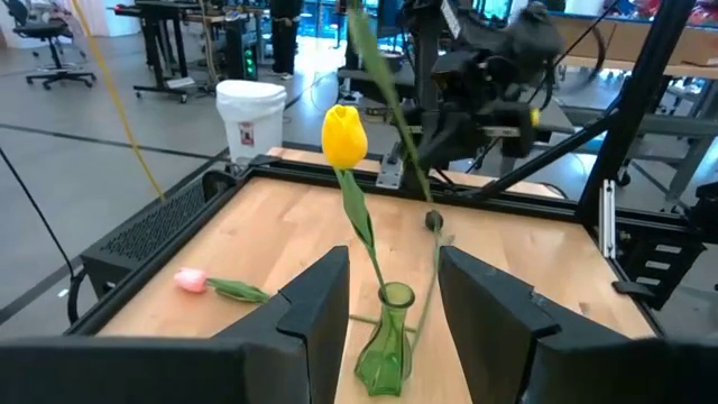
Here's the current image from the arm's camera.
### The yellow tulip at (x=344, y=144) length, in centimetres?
4.2 cm, roughly.

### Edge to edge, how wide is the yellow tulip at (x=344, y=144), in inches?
Probably around 1.2 in.

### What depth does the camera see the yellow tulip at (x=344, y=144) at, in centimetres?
Depth: 24.6 cm.

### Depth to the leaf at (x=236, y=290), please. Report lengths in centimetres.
It's about 49.7 cm away.

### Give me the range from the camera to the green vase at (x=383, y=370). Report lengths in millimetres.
That's 396 mm.

